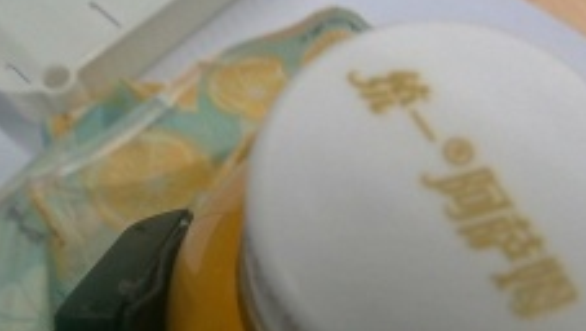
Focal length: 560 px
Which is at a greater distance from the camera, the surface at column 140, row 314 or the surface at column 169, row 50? surface at column 169, row 50
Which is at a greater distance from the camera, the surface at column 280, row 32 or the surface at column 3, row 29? surface at column 3, row 29
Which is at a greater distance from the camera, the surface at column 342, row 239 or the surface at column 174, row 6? surface at column 174, row 6
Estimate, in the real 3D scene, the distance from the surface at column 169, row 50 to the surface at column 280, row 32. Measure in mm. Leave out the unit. 89
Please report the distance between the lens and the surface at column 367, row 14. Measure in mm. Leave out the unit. 317
